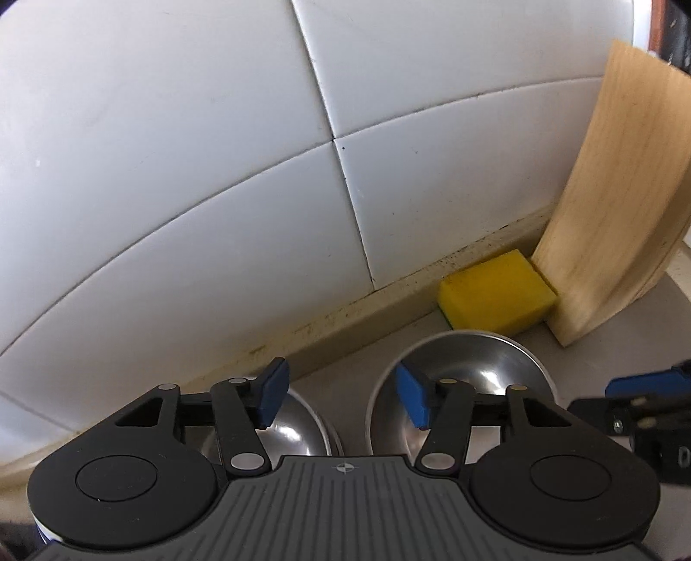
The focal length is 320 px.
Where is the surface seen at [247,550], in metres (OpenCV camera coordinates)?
(-0.015, 0.040, 0.036)

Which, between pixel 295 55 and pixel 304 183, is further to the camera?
pixel 304 183

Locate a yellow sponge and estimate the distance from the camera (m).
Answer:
[496, 293], 0.222 m

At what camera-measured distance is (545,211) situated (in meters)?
0.25

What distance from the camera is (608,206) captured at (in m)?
0.14

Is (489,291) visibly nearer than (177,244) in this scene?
No

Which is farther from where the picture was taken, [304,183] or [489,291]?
[489,291]

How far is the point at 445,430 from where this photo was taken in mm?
72

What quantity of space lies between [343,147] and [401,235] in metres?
0.08

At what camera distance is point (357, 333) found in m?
0.25

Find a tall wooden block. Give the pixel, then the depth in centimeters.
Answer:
(613, 207), 14.1 centimeters

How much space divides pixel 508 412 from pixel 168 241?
6.39 inches

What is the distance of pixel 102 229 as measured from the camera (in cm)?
12.3

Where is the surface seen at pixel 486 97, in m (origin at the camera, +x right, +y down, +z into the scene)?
(0.083, -0.114, 0.154)

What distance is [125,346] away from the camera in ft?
0.59

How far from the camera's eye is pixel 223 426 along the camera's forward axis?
0.07m

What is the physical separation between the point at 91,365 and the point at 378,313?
22.0cm

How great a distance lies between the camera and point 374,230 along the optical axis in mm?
200

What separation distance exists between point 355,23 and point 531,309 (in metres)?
0.21
